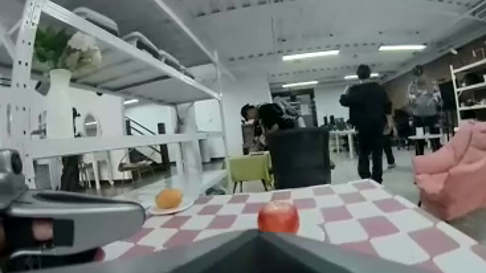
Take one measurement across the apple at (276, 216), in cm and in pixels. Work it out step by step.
True span ≈ 7.4 cm
Endpoints: (257, 216), (298, 216)
Span in pixels = 298 − 257 = 41 px
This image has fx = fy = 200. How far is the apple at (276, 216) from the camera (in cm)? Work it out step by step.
Distance = focal length × true span / span in pixels = 200 × 7.4 / 41 = 36.1 cm
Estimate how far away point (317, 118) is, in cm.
535.0
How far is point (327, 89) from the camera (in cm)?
526.5
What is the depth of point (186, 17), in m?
2.472
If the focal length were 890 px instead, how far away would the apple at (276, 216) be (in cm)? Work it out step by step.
Distance = focal length × true span / span in pixels = 890 × 7.4 / 41 = 160.6 cm
